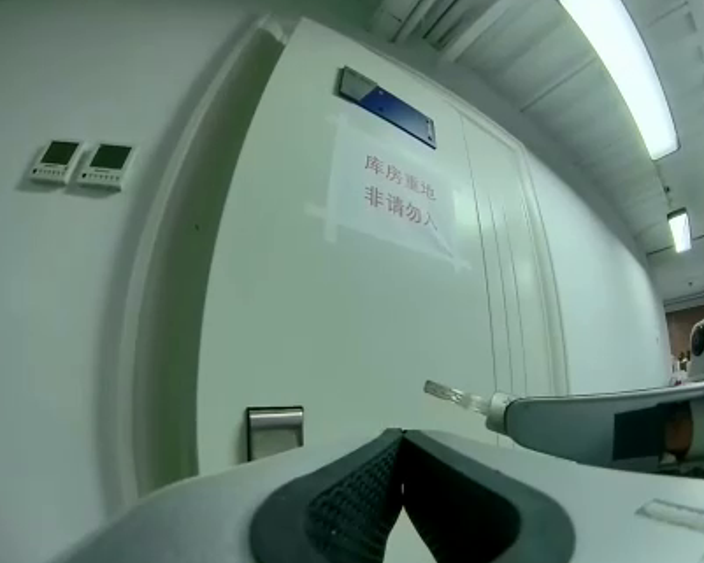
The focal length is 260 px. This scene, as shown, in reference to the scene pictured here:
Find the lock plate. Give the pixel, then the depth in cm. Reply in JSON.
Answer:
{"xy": [274, 430], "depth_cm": 29.5}

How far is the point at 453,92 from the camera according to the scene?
2.638ft

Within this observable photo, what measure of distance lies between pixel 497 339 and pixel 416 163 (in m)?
0.440

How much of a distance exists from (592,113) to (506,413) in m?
1.836

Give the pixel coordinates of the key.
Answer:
(446, 393)

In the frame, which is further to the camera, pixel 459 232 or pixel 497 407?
pixel 459 232

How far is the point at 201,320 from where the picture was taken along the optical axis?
0.309 m

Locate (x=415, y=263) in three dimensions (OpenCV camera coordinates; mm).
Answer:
(117, -34, 483)

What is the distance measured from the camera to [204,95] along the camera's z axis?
1.427ft

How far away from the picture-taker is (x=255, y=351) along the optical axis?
0.323 metres

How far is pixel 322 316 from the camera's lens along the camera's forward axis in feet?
1.230

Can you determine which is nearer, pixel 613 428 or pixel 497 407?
pixel 613 428

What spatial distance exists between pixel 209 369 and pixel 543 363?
74.9cm

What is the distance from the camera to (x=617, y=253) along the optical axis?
1301mm

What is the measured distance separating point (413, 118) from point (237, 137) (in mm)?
426

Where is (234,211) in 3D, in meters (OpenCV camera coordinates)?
(-0.164, -0.098, 0.359)

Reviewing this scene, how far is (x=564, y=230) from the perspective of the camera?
0.901 meters

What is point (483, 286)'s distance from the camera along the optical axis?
1.816 feet

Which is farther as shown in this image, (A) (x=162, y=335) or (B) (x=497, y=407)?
(A) (x=162, y=335)
